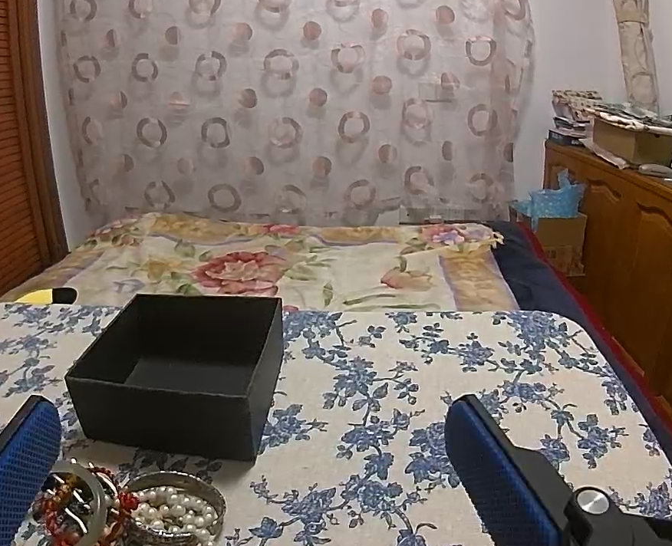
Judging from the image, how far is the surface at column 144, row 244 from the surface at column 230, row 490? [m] 1.234 m
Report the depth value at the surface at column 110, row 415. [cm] 27.8 cm
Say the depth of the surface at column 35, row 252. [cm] 127.0 cm
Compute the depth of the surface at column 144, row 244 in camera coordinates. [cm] 136.1 cm
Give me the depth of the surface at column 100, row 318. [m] 0.454 m
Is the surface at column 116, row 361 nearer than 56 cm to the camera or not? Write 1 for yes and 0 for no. 1
